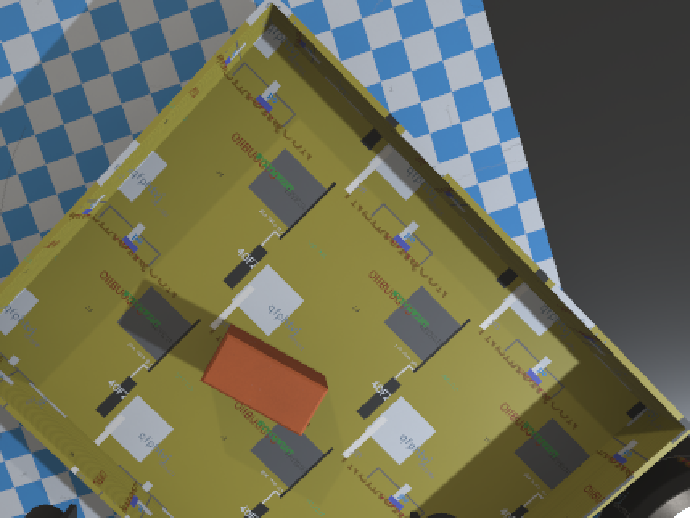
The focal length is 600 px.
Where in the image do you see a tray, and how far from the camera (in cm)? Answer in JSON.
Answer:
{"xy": [349, 296], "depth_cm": 28.1}

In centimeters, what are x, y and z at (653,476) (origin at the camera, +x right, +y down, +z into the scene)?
(13.8, 10.0, 29.2)

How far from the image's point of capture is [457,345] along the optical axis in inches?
11.36

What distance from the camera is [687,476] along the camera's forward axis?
0.284m

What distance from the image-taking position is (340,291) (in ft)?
0.920

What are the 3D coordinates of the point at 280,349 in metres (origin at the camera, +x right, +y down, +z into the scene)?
(-0.031, 0.043, 0.279)

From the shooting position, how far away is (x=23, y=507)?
0.274m

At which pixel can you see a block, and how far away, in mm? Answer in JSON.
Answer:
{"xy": [266, 380], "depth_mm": 255}

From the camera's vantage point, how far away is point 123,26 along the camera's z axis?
26.4 centimetres

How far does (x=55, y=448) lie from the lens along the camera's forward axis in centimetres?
24.4

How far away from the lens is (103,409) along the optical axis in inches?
10.71

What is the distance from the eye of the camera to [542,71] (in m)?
0.287
